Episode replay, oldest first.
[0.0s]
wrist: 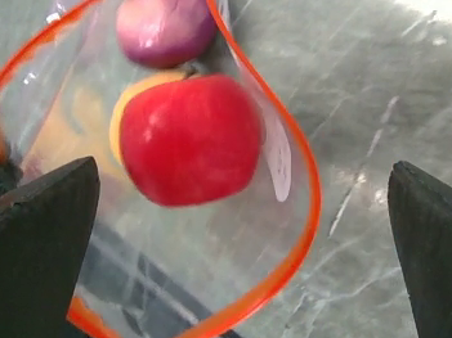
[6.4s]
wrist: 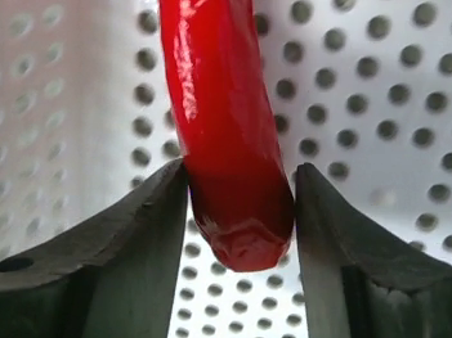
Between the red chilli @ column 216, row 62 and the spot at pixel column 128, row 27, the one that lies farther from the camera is the spot at pixel column 128, row 27.
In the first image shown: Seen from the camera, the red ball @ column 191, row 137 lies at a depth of 0.251 m.
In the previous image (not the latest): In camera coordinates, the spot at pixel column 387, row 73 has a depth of 0.313 m.
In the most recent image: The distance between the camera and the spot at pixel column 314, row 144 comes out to 0.156 m.
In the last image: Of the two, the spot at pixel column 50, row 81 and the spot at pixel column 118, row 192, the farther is the spot at pixel column 118, row 192.
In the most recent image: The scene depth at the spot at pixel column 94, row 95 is 0.161 m.
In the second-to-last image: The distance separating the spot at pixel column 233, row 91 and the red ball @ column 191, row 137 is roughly 0.040 m.
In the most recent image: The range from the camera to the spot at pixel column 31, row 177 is 0.152 m.
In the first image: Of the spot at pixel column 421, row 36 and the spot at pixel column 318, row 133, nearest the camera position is the spot at pixel column 421, row 36.
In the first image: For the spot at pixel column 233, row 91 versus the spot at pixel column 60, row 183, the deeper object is the spot at pixel column 233, row 91.
